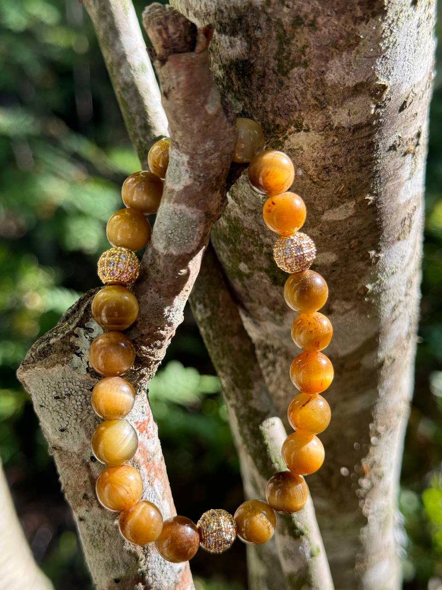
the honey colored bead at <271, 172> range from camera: 134 mm.
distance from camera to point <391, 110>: 138 mm.
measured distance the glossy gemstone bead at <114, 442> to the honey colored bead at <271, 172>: 55 mm.
